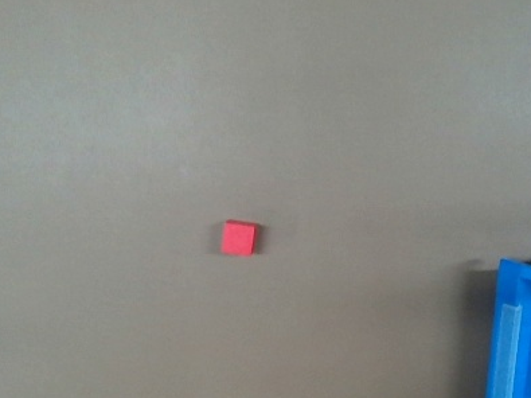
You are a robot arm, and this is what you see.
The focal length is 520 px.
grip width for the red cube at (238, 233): 4 cm.
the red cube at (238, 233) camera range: 60 cm.
